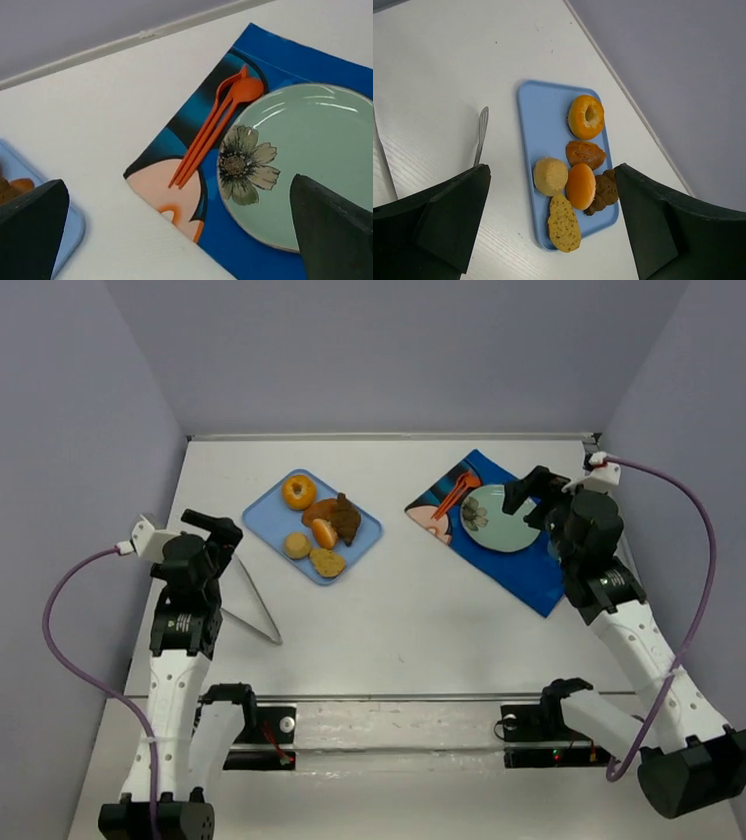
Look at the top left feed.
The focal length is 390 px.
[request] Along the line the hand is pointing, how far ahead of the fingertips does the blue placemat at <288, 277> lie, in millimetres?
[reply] 59 millimetres
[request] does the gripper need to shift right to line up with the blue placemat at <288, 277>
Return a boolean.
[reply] true
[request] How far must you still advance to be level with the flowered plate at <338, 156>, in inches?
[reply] 6.7 inches
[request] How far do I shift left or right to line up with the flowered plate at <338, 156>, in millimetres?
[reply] right 163 millimetres
